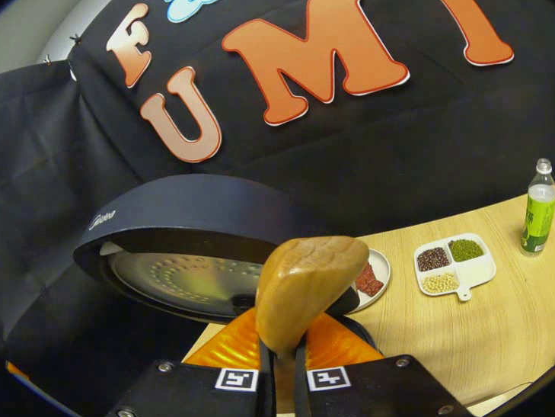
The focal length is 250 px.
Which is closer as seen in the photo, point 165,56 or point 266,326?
point 266,326

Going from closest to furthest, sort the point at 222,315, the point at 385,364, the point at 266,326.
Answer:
the point at 385,364
the point at 266,326
the point at 222,315

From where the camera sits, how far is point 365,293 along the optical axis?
0.439 meters

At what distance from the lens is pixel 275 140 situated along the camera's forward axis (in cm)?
59.1

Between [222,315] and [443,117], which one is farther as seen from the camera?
[443,117]

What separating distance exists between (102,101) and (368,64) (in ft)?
2.775

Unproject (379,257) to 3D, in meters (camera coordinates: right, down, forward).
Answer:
(0.230, 0.128, 0.512)

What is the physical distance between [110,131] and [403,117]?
91.3cm

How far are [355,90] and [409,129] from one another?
6.15 inches

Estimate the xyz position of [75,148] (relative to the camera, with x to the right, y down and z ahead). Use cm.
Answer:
(-66.0, -20.7, 56.9)

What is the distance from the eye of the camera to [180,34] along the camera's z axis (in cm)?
45.0

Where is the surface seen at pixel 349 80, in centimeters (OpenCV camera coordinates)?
(15.7, -31.0, 44.3)

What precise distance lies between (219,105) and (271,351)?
2.046 ft

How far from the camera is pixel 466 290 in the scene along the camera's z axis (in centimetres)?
30.9

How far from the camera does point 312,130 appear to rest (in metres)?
0.544

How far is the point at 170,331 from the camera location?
2.533 ft

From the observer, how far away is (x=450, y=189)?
493mm

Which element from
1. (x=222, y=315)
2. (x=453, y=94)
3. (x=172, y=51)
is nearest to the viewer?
(x=222, y=315)

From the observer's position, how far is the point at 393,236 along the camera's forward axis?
1.893ft

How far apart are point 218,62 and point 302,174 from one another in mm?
398

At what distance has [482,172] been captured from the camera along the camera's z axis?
0.431m

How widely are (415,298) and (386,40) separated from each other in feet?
1.940

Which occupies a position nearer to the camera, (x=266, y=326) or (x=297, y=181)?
(x=266, y=326)
